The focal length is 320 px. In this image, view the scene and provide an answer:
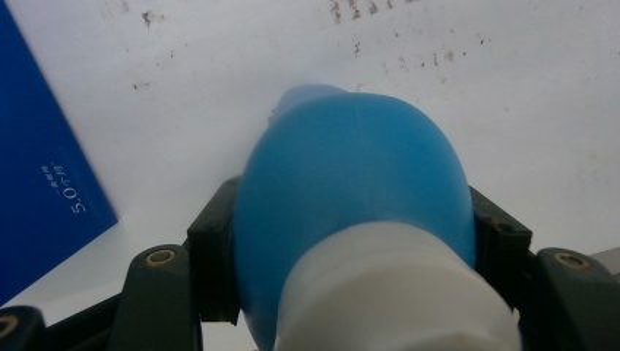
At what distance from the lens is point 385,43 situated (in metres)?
0.201

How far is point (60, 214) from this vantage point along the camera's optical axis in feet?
0.577

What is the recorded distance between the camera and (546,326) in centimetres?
6.1

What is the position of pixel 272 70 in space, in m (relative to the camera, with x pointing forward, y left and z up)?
(0.201, 0.024, 0.067)

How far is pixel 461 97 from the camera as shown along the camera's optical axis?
0.214 m

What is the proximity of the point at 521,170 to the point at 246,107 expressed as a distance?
0.201 metres

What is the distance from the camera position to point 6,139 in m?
0.158

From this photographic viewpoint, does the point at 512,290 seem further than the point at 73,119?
No

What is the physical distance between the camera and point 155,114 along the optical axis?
203mm

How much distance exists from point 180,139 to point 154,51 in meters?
0.055

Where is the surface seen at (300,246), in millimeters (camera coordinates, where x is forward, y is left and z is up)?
(69, 2, -15)

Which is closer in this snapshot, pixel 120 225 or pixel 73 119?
pixel 73 119

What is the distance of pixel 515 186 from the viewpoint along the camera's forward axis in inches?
9.18

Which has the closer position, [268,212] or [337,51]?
[268,212]

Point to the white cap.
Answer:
(394,291)

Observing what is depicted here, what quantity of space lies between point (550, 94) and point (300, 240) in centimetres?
23.4

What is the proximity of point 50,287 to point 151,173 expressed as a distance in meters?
0.118

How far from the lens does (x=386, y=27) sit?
19.9cm

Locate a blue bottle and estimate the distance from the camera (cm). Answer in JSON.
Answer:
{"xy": [351, 198], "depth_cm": 7.0}
